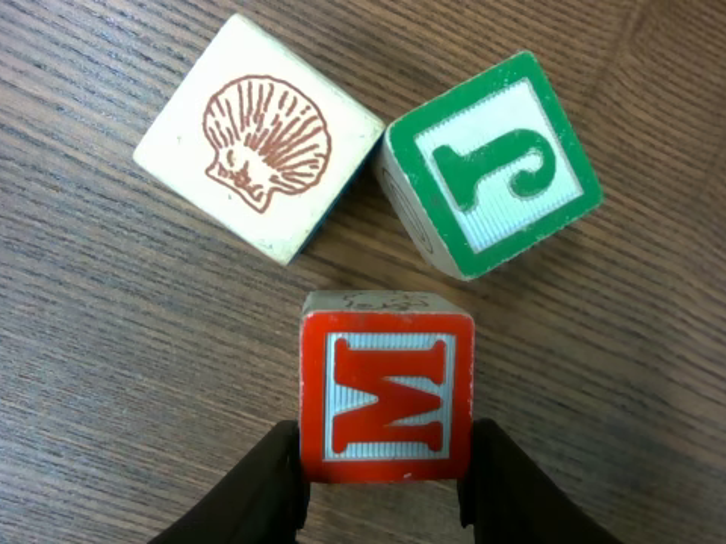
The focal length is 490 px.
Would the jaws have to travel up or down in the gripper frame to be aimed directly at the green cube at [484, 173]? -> up
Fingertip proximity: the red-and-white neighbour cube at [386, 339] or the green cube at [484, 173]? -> the red-and-white neighbour cube
